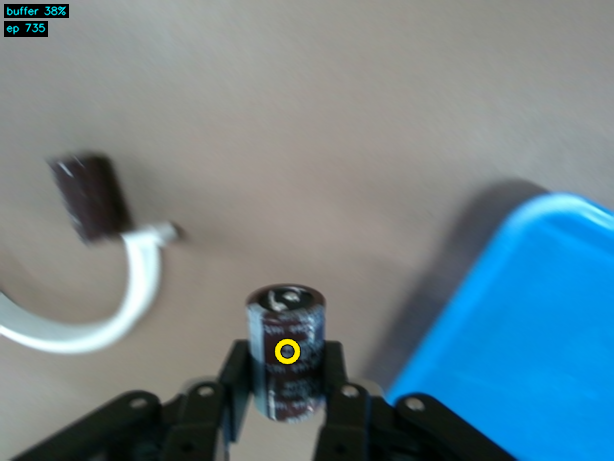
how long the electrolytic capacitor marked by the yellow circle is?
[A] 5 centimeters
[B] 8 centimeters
A

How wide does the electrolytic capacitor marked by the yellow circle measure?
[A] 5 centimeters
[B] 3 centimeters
B

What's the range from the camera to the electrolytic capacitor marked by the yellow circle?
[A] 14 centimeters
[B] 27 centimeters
A

